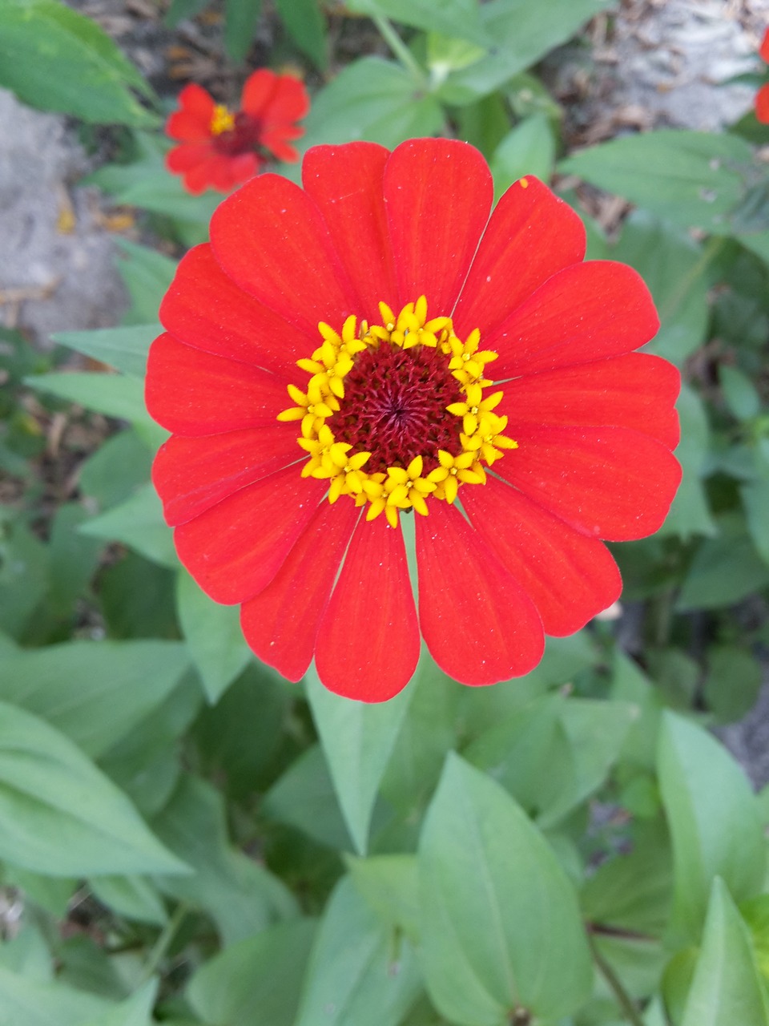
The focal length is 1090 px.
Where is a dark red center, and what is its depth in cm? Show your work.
Pixel: (399, 407)
Endpoints: (364, 468), (442, 353)
Apparent size = √((442 − 364)² + (468 − 353)²) = 139 px
True size ≈ 1.9 cm
Depth = focal length × true size ÷ apparent size = 1090 × 1.9 ÷ 139 = 14.9 cm
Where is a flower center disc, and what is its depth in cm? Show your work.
Pixel: (397, 413)
Endpoints: (282, 410), (505, 423)
Apparent size = √((505 − 282)² + (423 − 410)²) = 223 px
True size ≈ 2.9 cm
Depth = focal length × true size ÷ apparent size = 1090 × 2.9 ÷ 223 = 14.2 cm
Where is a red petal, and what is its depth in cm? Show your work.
Pixel: (595, 478)
Endpoints: (501, 460), (673, 494)
Apparent size = √((673 − 501)² + (494 − 460)²) = 175 px
True size ≈ 2.2 cm
Depth = focal length × true size ÷ apparent size = 1090 × 2.2 ÷ 175 = 13.7 cm
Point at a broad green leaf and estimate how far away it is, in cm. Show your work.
Pixel: (670, 173)
Endpoints: (563, 161), (743, 183)
Apparent size = √((743 − 563)² + (183 − 161)²) = 181 px
True size ≈ 3.5 cm
Depth = focal length × true size ÷ apparent size = 1090 × 3.5 ÷ 181 = 21.1 cm
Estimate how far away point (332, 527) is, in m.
0.147
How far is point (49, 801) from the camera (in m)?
0.176
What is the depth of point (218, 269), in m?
0.135
